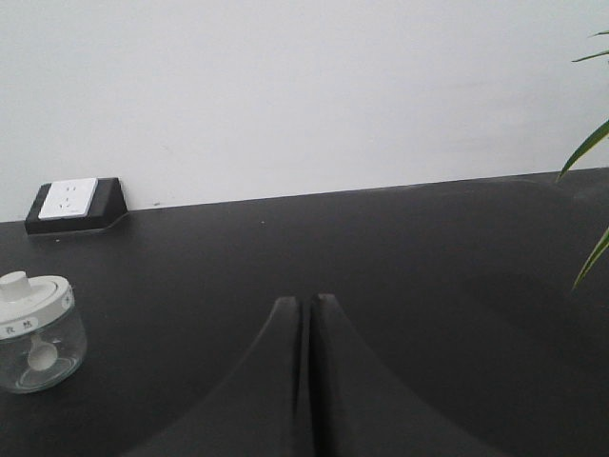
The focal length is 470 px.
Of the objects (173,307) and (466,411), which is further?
(173,307)

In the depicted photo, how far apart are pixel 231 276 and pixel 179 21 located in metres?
0.450

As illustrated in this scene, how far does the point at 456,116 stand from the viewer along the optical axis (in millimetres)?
816

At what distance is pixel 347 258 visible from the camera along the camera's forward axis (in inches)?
23.66

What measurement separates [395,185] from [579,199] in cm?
29.1

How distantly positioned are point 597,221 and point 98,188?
798 millimetres

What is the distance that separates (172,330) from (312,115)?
0.470 m

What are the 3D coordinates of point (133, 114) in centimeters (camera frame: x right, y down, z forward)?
(-30.1, -17.3, 83.9)

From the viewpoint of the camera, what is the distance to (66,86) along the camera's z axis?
824 millimetres

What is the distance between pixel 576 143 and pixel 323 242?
20.18 inches

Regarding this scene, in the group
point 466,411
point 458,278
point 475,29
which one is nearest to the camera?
point 466,411

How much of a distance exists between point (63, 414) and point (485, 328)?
1.225 ft

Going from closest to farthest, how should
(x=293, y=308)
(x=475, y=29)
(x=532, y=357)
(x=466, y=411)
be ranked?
(x=293, y=308)
(x=466, y=411)
(x=532, y=357)
(x=475, y=29)

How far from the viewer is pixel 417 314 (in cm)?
46.7

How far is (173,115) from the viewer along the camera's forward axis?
0.836 metres

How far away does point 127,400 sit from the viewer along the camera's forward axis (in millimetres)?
398

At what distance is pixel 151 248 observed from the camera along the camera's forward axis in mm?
706

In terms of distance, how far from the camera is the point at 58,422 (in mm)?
383

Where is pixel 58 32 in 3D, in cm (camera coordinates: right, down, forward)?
(-40.8, -29.8, 78.9)

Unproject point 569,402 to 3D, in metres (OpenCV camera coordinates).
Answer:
(0.193, 0.138, 0.342)

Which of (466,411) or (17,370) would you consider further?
(17,370)

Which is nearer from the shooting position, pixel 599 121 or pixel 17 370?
pixel 17 370

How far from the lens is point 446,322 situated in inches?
17.68
